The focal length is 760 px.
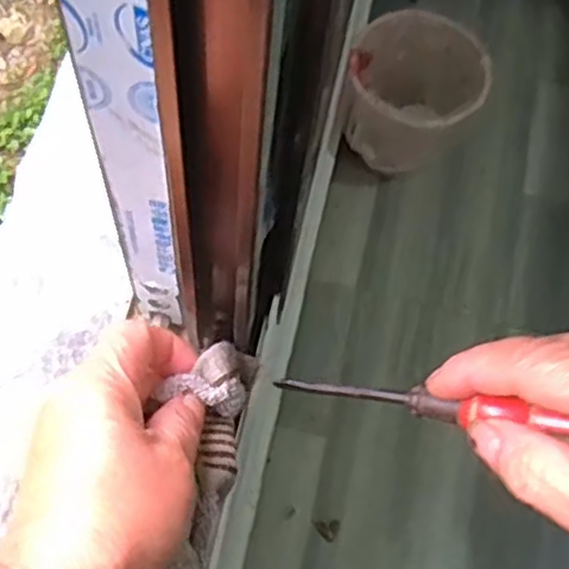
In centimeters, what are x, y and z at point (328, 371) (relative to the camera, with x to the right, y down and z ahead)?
(7.6, 15.1, 131.5)

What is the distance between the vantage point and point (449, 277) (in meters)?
1.444

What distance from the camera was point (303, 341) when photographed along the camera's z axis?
4.430 ft

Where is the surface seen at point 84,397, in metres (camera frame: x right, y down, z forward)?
(-0.072, 0.040, 0.267)

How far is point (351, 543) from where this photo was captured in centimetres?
122.9

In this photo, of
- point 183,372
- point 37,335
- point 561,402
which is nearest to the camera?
point 561,402

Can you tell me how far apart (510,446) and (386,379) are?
1.084 metres

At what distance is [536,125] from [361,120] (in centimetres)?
41.9

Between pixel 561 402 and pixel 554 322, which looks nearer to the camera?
pixel 561 402

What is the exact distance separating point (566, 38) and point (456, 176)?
467 mm

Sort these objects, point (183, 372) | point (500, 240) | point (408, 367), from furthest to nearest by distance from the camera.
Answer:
point (500, 240)
point (408, 367)
point (183, 372)

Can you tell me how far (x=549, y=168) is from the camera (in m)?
1.549

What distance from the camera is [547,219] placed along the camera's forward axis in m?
1.522

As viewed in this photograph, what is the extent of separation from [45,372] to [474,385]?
230 millimetres

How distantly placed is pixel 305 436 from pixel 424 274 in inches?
15.21

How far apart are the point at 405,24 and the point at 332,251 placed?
1.479ft

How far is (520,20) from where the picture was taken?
1.680 metres

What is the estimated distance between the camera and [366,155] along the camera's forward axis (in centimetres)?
141.3

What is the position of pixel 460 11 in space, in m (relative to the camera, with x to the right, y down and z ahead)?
(0.381, -0.592, 1.711)

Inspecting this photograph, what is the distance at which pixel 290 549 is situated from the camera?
1.225 m

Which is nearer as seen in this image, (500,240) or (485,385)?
(485,385)

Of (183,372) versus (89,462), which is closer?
(89,462)

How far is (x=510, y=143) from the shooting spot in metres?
1.554
